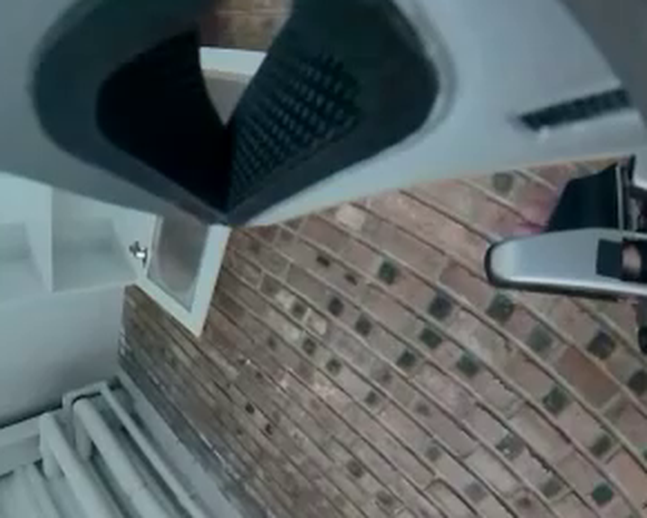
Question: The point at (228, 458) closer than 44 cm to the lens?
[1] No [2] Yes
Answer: [1]

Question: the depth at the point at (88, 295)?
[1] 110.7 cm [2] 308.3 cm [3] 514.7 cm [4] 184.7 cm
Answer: [1]

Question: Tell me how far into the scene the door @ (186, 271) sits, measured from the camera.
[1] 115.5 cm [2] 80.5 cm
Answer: [2]

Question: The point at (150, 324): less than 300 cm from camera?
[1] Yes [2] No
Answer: [1]

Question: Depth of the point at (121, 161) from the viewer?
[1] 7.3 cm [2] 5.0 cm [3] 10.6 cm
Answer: [1]

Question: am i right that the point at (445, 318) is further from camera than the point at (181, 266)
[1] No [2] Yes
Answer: [1]

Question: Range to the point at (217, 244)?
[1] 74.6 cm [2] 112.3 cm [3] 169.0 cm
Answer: [1]

